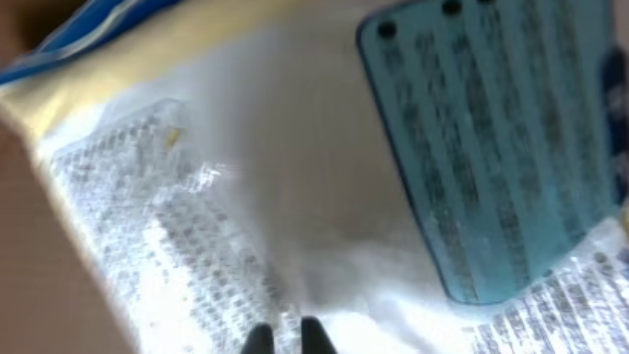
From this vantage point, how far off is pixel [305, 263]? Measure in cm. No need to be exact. 13 cm
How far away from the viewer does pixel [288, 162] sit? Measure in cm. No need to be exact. 12 cm
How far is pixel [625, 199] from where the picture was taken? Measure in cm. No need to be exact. 11 cm
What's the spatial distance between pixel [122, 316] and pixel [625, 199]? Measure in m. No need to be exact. 0.13 m
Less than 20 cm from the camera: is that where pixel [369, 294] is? Yes
